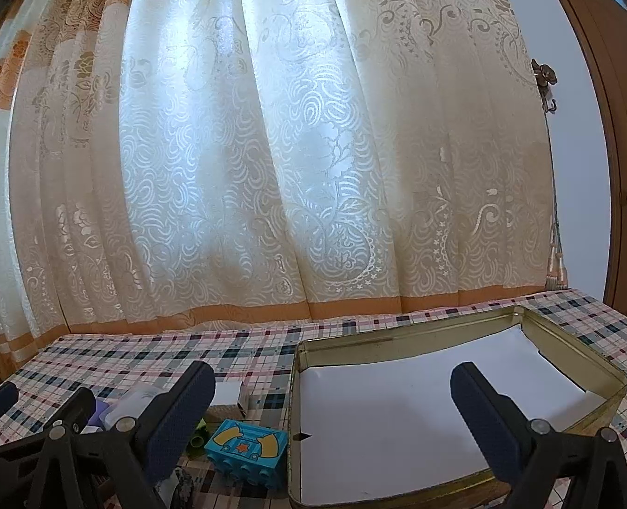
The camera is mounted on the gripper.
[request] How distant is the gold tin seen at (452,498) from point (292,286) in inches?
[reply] about 14.6 in
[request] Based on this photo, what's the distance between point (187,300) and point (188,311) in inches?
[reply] about 0.8 in
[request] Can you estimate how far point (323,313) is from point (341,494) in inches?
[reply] about 12.6 in
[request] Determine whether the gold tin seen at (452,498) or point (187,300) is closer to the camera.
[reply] the gold tin seen at (452,498)
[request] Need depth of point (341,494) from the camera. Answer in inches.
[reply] about 5.7 in
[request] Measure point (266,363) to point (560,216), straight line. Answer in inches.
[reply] about 24.8 in
